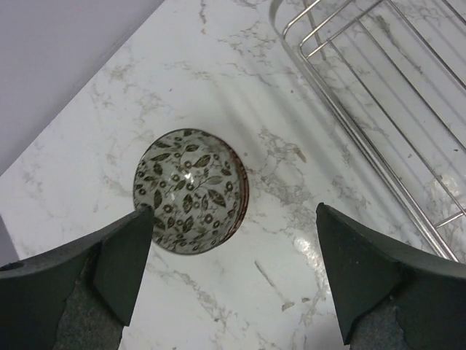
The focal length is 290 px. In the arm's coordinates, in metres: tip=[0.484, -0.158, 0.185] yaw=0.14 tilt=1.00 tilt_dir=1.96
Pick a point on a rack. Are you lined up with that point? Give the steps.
Rack: at (382, 62)
Where the gripper would land if lowered straight down: (292, 203)
Error right in the image ≈ 0.092 m
Error up in the image ≈ 0.138 m
Image right, in the arm's axes = (cos(yaw), sin(yaw)) = (cos(0.14), sin(0.14)) = (0.990, 0.140)
Image up, in the arm's axes = (-sin(yaw), cos(yaw)) = (-0.140, 0.990)
Move = error right × image right + error up × image up = 0.092 × (0.990, 0.140) + 0.138 × (-0.140, 0.990) = (0.072, 0.150) m
New position = tip + move = (0.484, -0.158) + (0.072, 0.150) = (0.556, -0.008) m
Length of the move = √(0.072² + 0.150²) = 0.166 m
Lined up (within 0.02 m)? 0.166 ≥ 0.02, so no
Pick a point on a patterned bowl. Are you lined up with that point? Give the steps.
Patterned bowl: at (191, 179)
Where the gripper would land if lowered straight down: (292, 203)
Error right in the image ≈ -0.104 m
Error up in the image ≈ 0.027 m
Image right, in the arm's axes = (cos(yaw), sin(yaw)) = (cos(0.14), sin(0.14)) = (0.990, 0.140)
Image up, in the arm's axes = (-sin(yaw), cos(yaw)) = (-0.140, 0.990)
Move = error right × image right + error up × image up = -0.104 × (0.990, 0.140) + 0.027 × (-0.140, 0.990) = (-0.107, 0.012) m
New position = tip + move = (0.484, -0.158) + (-0.107, 0.012) = (0.377, -0.146) m
Length of the move = √((-0.107)² + 0.012²) = 0.108 m
Lined up (within 0.02 m)? 0.108 ≥ 0.02, so no
